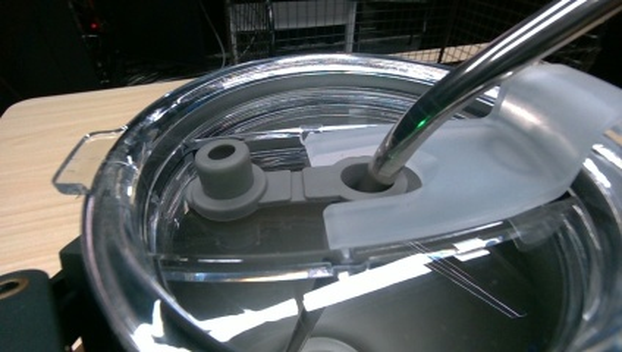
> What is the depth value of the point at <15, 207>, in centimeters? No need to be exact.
28 centimeters
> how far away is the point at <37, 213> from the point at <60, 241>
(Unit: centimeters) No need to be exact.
5 centimeters
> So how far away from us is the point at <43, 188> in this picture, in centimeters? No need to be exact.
30 centimeters
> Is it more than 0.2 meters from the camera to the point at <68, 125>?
yes
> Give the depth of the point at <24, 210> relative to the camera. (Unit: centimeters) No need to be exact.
28 centimeters
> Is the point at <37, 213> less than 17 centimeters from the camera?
no
